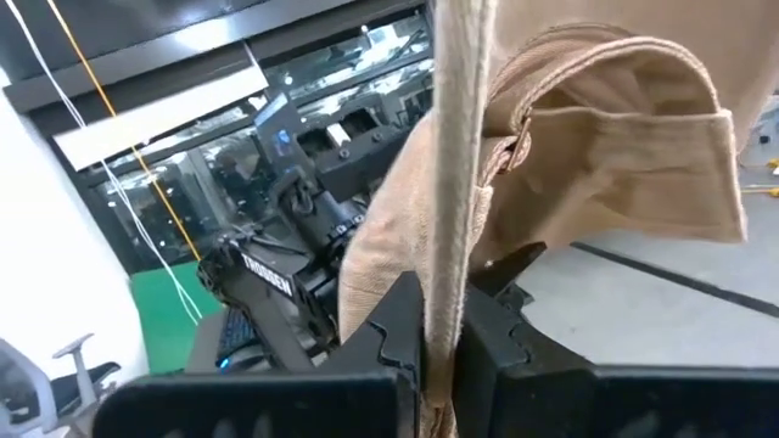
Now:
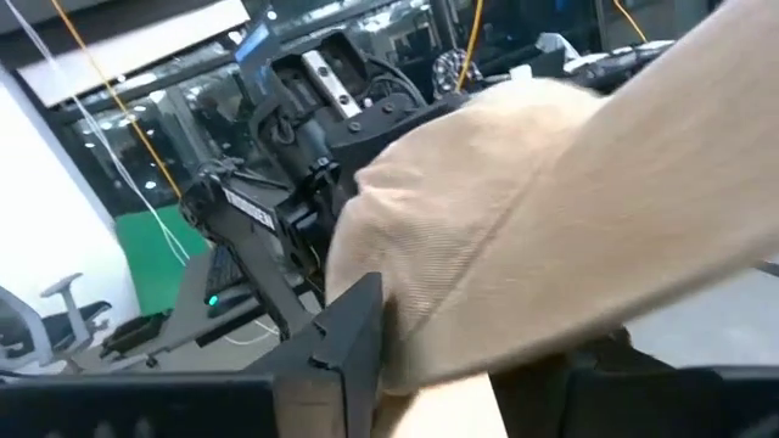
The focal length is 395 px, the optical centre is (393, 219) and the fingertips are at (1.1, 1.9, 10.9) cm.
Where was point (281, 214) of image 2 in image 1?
[299, 282]
